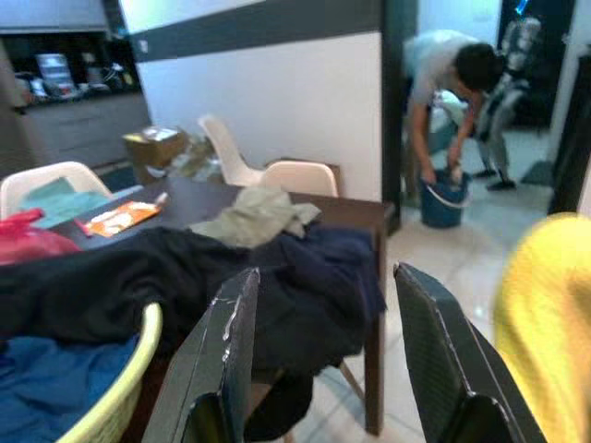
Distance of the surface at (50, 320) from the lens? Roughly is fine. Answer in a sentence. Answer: The camera's distance to the surface at (50, 320) comes out to 39cm.
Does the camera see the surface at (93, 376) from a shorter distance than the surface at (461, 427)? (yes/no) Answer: no
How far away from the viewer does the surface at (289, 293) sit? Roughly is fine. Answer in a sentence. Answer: From the lens, the surface at (289, 293) is about 48cm away.
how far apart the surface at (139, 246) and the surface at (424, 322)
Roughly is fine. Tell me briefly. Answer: Straight-line distance, the surface at (139, 246) to the surface at (424, 322): 39cm.
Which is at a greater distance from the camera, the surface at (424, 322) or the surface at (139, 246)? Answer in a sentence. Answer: Comparing the surface at (424, 322) with the surface at (139, 246), the object at greater depth is the surface at (139, 246).
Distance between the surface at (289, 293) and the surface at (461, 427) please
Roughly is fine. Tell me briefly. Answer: Straight-line distance, the surface at (289, 293) to the surface at (461, 427): 41cm.
